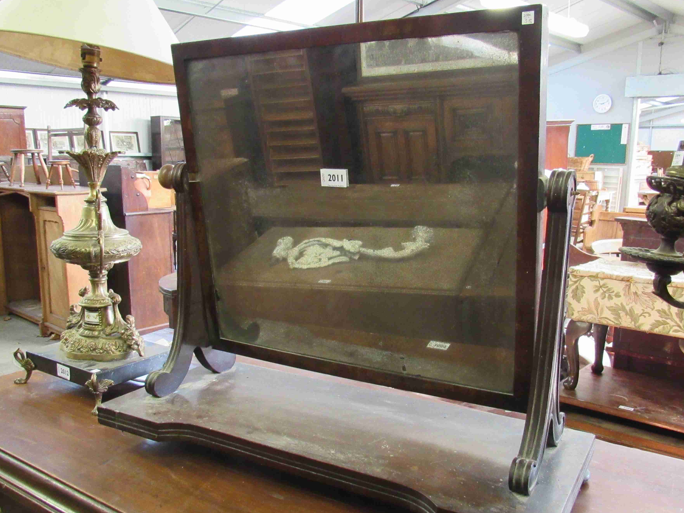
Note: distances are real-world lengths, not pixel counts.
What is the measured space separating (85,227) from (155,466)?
59 centimetres

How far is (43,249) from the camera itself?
12.6 ft

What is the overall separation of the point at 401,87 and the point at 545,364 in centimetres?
39

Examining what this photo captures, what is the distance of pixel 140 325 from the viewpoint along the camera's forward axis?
374 cm

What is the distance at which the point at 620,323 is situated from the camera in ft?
6.89

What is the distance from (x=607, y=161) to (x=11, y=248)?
9.42m

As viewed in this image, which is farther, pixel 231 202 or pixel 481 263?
pixel 231 202

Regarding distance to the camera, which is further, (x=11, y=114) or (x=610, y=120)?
(x=610, y=120)

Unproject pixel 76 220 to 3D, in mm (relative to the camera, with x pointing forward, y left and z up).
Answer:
(3636, 1573, 211)

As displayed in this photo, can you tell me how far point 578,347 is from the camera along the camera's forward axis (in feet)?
7.75

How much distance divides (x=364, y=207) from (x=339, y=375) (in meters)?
0.26

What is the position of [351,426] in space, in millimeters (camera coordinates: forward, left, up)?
(901, -15, -254)

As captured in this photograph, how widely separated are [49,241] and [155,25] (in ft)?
10.1

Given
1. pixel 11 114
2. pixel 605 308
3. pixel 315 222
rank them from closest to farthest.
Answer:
pixel 315 222, pixel 605 308, pixel 11 114

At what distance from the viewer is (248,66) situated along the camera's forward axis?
920mm

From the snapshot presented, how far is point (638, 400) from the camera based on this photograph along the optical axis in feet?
7.04

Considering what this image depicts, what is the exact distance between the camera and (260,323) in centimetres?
103

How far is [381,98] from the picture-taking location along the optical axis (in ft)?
2.67

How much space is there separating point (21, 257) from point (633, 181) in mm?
9469

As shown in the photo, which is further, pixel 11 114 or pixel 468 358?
pixel 11 114

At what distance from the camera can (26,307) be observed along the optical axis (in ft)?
14.3

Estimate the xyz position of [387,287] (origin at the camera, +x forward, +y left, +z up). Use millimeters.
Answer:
(877, -65, -45)

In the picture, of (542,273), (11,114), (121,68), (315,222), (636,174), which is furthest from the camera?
(636,174)
